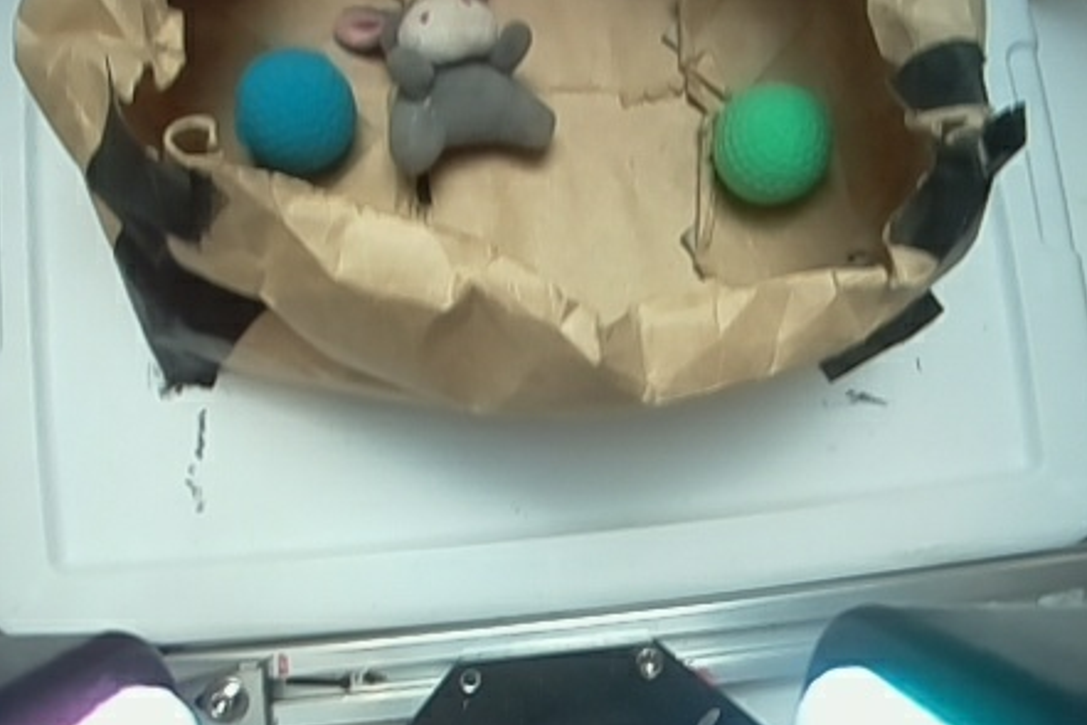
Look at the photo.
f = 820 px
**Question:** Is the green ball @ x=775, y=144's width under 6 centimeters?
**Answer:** Yes

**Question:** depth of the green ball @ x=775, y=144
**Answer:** About 26.3 centimeters from the camera.

